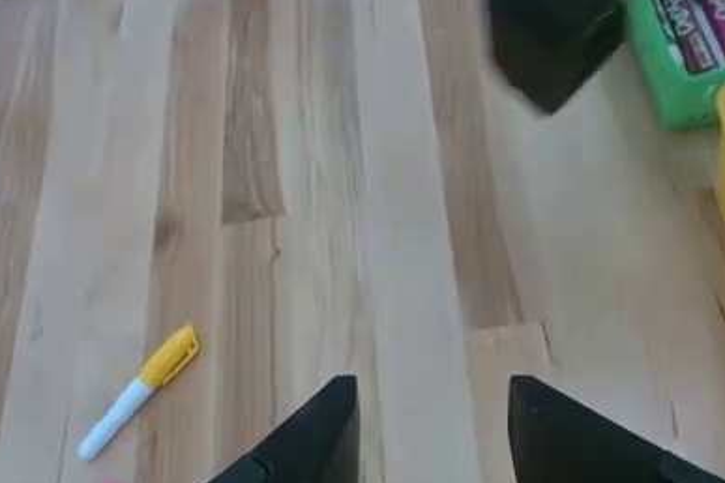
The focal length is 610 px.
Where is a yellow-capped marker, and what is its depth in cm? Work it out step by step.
Location: (175, 354)
Endpoints: (77, 452), (196, 333)
Span in pixels = √((196 − 77)² + (452 − 333)²) = 168 px
Physical span ≈ 8.7 cm
Distance = focal length × physical span ÷ span in pixels = 610 × 8.7 ÷ 168 = 31.6 cm
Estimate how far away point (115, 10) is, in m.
0.453
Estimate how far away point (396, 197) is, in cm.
33.8
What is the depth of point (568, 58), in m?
0.124
